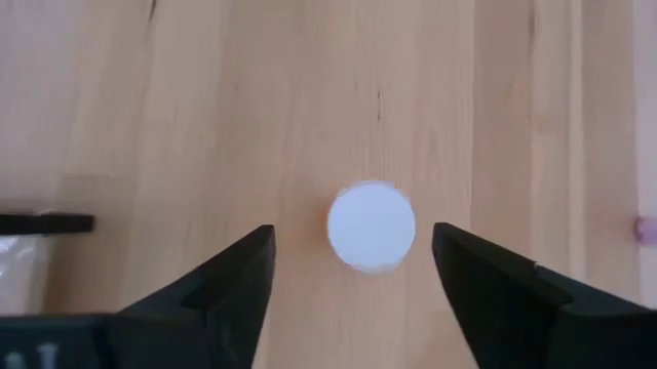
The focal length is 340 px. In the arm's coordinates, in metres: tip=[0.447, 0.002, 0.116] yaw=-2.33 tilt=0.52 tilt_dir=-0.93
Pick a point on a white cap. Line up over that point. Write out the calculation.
White cap: at (372, 226)
Spot straight below the gripper: (337, 236)
Gap right in the picture ~ 0.018 m
Gap up in the picture ~ 0.006 m
Picture right, in the arm's axes = (cos(yaw), sin(yaw)) = (cos(-2.33), sin(-2.33)) = (-0.688, -0.725)
Picture up, in the arm's axes = (-sin(yaw), cos(yaw)) = (0.725, -0.688)
Move = gap right * picture right + gap up * picture up = 0.018 * (-0.688, -0.725) + 0.006 * (0.725, -0.688) = (-0.008, -0.017) m
Goal = tip + move = (0.447, 0.002) + (-0.008, -0.017) = (0.439, -0.015) m
Distance to move = sqrt((-0.008)**2 + (-0.017)**2) = 0.019 m
Lined up before moving (within 0.02 m)? 0.019 < 0.02, so yes
